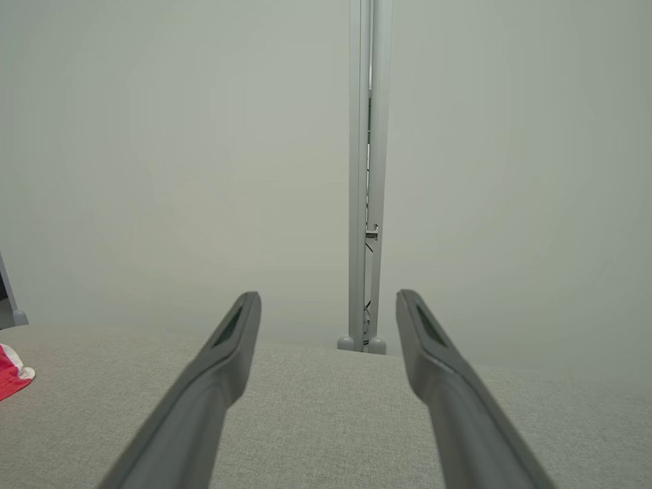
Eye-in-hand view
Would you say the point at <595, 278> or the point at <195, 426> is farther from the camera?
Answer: point at <595, 278>
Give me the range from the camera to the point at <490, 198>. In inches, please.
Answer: 25.0
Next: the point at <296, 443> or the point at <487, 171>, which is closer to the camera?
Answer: point at <296, 443>
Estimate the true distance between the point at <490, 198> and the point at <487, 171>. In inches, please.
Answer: 2.0
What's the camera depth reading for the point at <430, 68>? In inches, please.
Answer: 23.7
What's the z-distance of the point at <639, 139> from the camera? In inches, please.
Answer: 22.0
